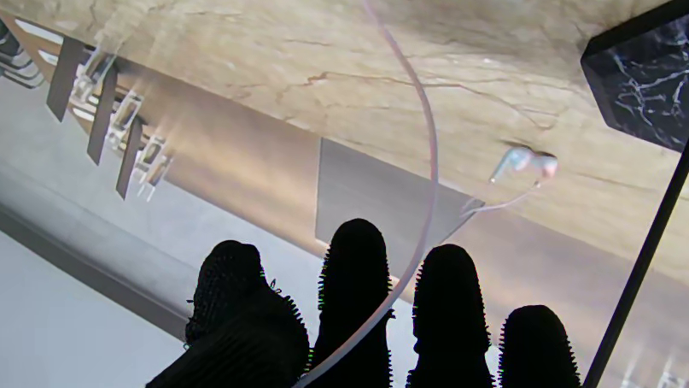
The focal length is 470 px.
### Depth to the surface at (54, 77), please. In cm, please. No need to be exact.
about 76 cm

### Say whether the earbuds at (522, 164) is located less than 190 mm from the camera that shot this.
no

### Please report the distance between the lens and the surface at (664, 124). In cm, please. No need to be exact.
about 20 cm

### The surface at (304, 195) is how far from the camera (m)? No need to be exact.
about 0.59 m

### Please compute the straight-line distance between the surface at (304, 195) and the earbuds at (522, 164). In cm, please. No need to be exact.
about 30 cm

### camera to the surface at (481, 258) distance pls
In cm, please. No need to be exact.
about 52 cm

